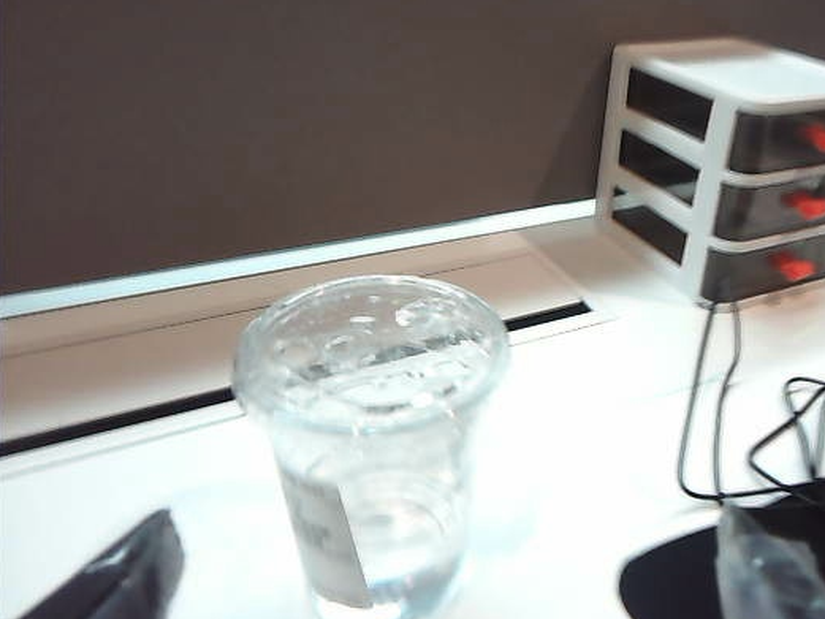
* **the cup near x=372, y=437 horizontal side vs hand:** left
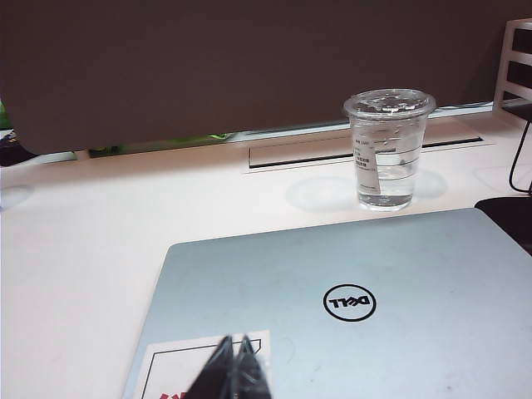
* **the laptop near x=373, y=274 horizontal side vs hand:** right
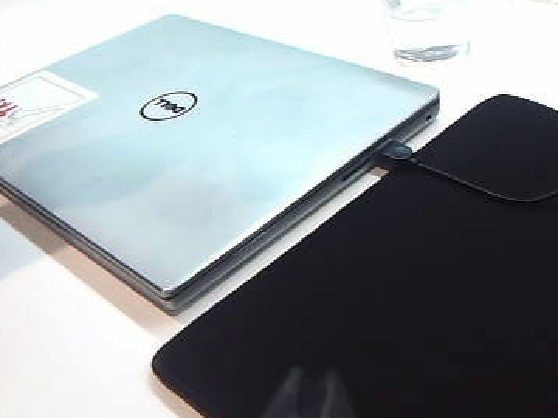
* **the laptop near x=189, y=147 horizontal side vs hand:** left
